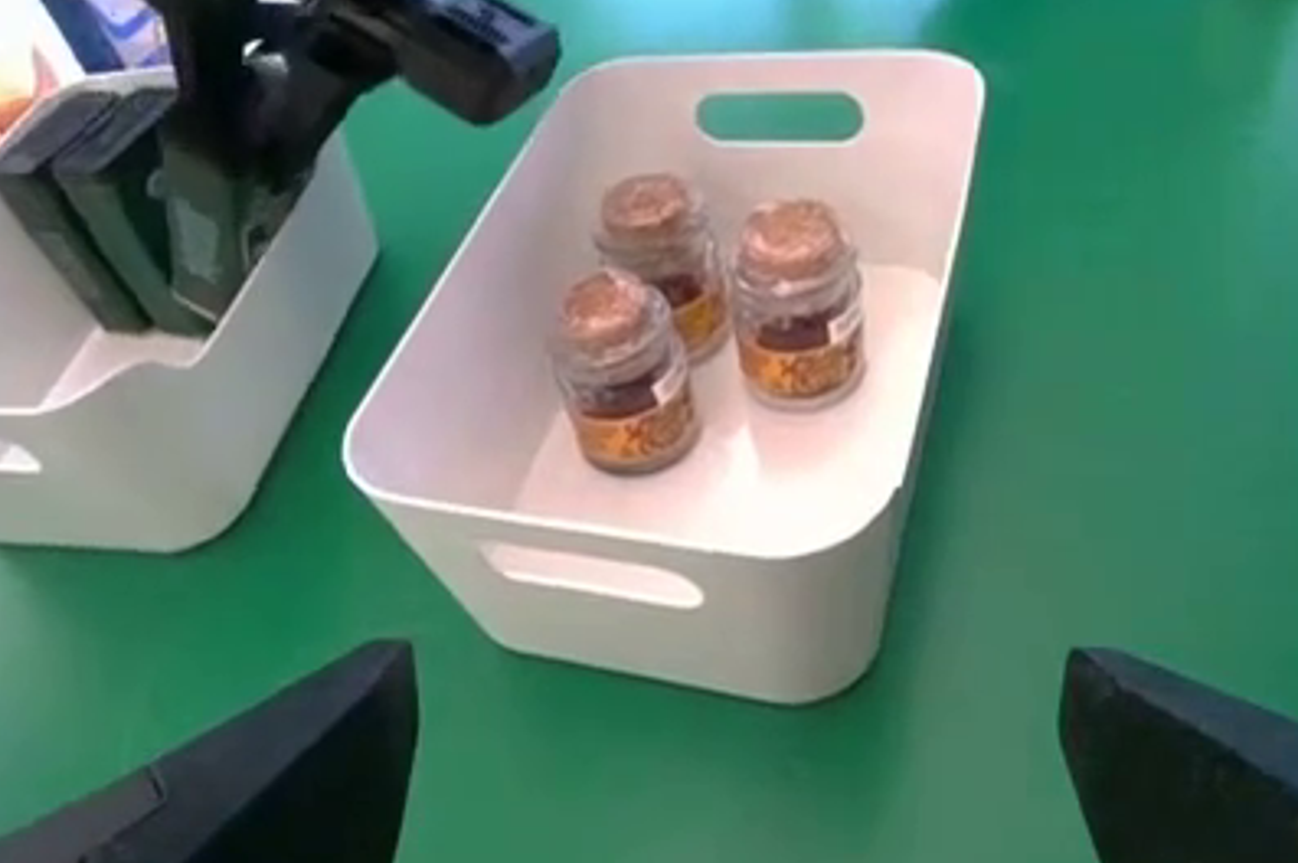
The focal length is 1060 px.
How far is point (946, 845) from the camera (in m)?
0.258
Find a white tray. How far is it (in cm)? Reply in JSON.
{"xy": [698, 576], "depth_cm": 24.0}
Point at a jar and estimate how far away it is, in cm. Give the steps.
Location: (619, 354)
Opposite edges: (594, 276), (653, 470)
Apparent size = √((653 - 594)² + (470 - 276)²) = 203 px
Physical size ≈ 6.4 cm
Depth = focal length × physical size / apparent size = 1060 × 6.4 / 203 = 33.4 cm
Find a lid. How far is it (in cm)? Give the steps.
Location: (792, 243)
Opposite edges: (740, 240), (848, 240)
Apparent size = 848 - 740 = 108 px
Physical size ≈ 3.2 cm
Depth = focal length × physical size / apparent size = 1060 × 3.2 / 108 = 31.4 cm
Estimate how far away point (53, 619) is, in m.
0.374
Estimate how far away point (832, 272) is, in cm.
31.4
